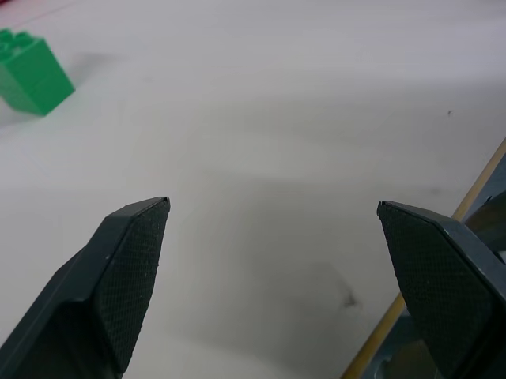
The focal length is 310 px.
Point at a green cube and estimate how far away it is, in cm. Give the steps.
Position in the image: (29, 74)
Endpoints: (37, 37), (37, 115)
Apparent size = 115 - 37 = 78 px
Actual size ≈ 5.4 cm
Distance = focal length × actual size / apparent size = 310 × 5.4 / 78 = 21.5 cm
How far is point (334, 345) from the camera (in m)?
0.102
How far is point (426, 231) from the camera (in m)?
0.076
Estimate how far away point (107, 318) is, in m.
0.061
